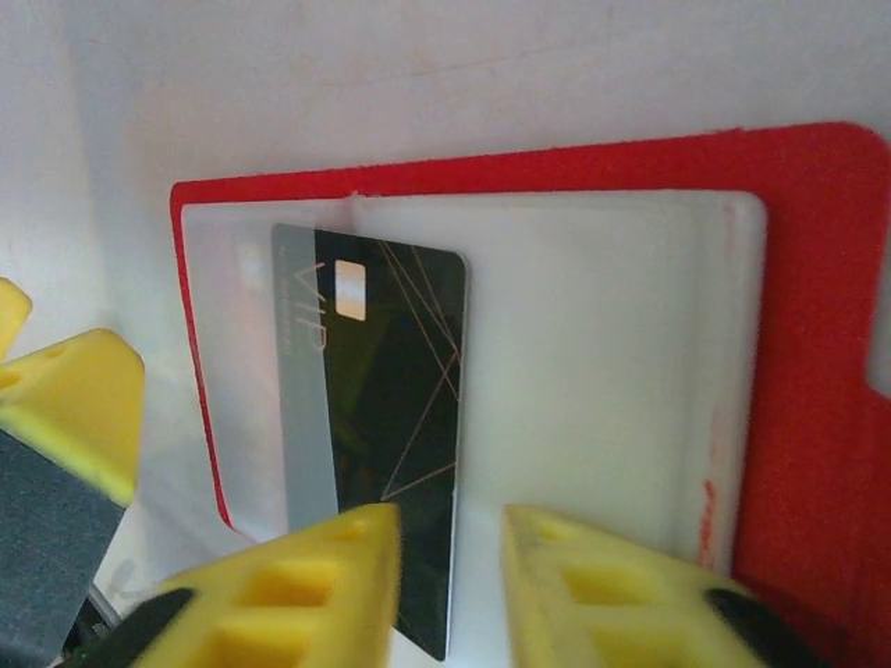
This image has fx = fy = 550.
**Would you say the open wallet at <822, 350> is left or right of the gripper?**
right

